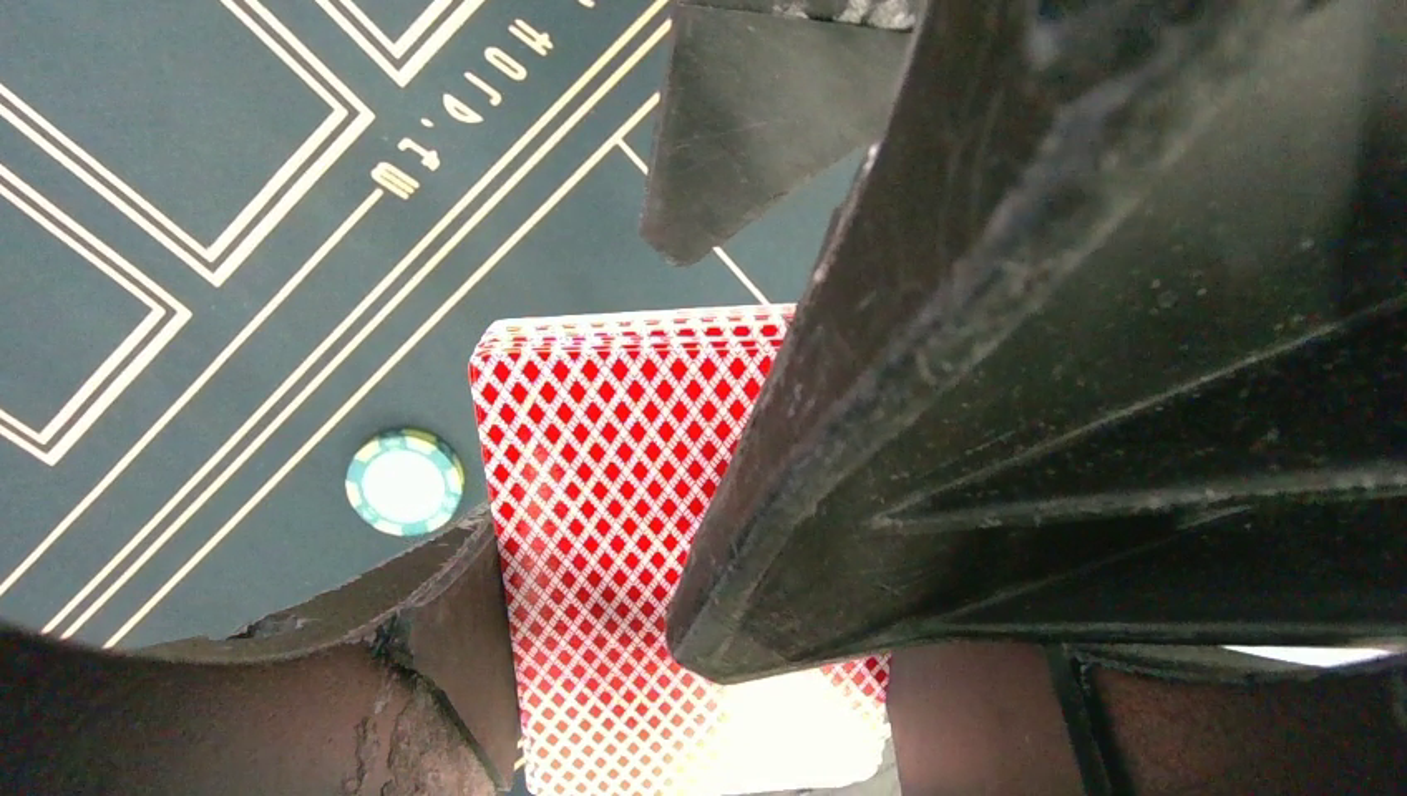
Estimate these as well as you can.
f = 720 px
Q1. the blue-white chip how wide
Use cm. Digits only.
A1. 4.1

